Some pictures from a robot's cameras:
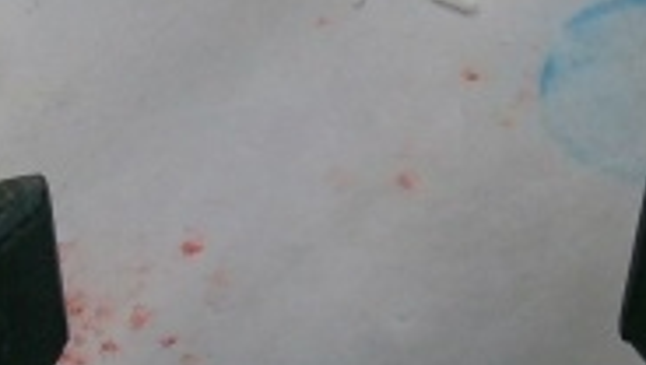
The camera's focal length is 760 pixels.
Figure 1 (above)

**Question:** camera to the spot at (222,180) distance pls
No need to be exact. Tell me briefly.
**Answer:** 0.17 meters, roughly.

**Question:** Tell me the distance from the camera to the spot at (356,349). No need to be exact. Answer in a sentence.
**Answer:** That's 0.13 meters.

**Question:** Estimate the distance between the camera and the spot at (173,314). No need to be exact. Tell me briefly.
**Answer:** 0.15 meters.

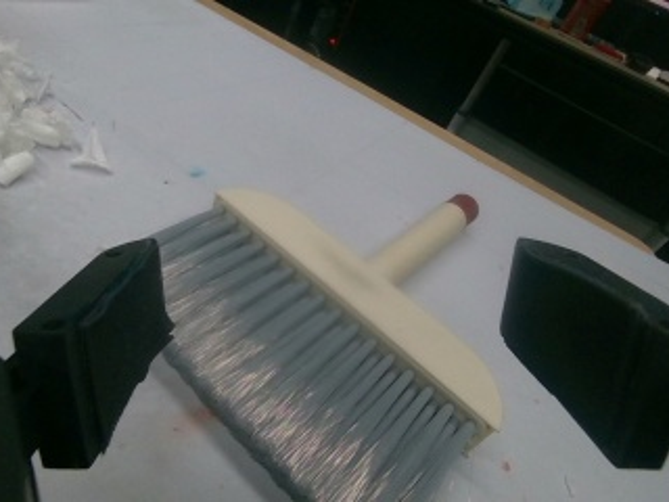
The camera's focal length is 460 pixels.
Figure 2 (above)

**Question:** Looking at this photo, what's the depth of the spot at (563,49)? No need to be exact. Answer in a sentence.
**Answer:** The camera is 1.05 meters from the spot at (563,49).

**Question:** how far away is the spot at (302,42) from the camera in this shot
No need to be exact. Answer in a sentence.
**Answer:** The camera is 1.77 meters from the spot at (302,42).

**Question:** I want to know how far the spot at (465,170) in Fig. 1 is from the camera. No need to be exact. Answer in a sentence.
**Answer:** The spot at (465,170) in Fig. 1 sits about 0.15 meters away.

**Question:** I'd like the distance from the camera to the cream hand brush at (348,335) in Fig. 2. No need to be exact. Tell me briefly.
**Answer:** 0.19 meters, roughly.

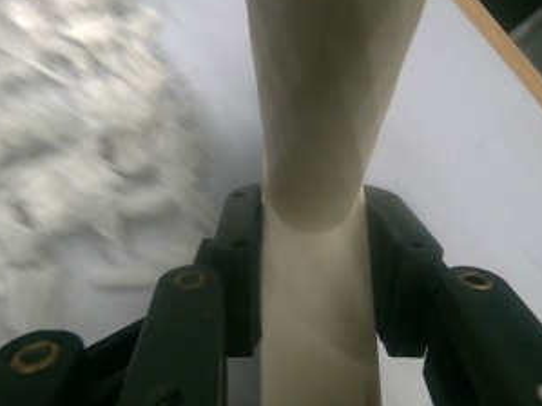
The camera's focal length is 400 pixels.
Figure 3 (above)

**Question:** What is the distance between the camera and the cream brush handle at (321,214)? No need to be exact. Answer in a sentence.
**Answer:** I'd say 0.09 meters.

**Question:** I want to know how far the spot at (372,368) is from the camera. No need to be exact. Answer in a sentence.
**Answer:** The depth is 0.08 meters.

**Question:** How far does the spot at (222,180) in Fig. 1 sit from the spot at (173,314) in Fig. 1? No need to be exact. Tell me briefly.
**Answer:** Around 0.03 meters.

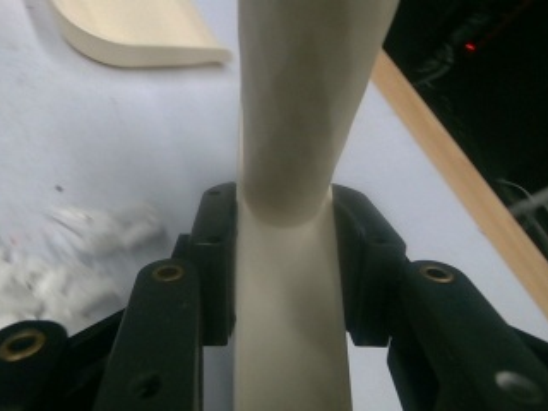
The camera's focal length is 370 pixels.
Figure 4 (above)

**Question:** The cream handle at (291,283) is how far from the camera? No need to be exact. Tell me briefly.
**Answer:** Depth: 0.09 meters.

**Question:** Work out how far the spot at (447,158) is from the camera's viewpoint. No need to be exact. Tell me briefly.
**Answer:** About 0.35 meters.

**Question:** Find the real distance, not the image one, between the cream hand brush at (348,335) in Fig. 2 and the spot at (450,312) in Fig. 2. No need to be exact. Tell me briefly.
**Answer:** Around 0.09 meters, point to point.

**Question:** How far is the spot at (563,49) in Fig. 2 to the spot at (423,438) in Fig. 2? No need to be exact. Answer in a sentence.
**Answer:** That's roughly 1.13 meters.

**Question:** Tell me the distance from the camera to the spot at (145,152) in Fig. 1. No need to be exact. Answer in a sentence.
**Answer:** The spot at (145,152) in Fig. 1 sits about 0.18 meters away.

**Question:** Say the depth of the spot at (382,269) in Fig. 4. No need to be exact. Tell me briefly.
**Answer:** Somewhere near 0.08 meters.

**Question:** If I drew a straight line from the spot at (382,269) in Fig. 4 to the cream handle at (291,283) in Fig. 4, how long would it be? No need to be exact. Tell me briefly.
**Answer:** Approximately 0.02 meters.

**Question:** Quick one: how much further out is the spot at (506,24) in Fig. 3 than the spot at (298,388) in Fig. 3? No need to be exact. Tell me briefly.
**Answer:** By about 1.30 meters.

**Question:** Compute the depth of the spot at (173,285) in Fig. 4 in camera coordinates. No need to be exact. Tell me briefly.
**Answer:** About 0.07 meters.

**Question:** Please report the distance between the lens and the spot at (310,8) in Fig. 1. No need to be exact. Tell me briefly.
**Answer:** Close to 0.19 meters.

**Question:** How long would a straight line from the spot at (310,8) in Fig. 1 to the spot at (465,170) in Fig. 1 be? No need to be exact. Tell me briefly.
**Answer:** About 0.06 meters.

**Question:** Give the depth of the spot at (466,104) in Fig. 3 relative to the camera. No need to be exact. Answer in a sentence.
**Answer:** The camera is 0.29 meters from the spot at (466,104) in Fig. 3.

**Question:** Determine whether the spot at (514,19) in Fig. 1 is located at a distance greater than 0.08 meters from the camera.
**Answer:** yep

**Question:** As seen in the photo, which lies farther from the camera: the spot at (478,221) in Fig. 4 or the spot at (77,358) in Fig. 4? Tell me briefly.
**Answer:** Looks like the spot at (478,221) in Fig. 4.

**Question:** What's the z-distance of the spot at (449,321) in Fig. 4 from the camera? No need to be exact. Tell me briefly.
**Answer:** Somewhere near 0.06 meters.

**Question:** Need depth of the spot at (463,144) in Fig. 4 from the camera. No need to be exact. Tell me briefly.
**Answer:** Estimated at 1.57 meters.

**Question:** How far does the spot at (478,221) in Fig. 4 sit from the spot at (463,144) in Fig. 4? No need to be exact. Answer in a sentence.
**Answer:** I'd say 1.43 meters.

